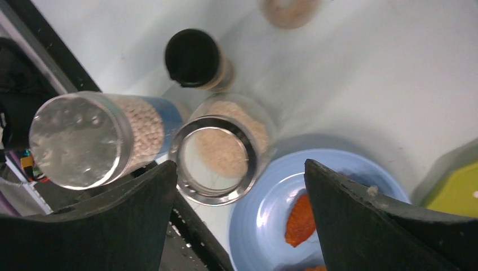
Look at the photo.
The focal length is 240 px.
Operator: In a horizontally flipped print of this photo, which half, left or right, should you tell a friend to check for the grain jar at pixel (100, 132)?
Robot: Right
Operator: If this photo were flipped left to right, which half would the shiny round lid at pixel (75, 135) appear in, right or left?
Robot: Right
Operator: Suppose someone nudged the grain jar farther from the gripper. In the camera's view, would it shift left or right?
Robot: Left
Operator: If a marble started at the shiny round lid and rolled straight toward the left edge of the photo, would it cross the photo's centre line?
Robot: No
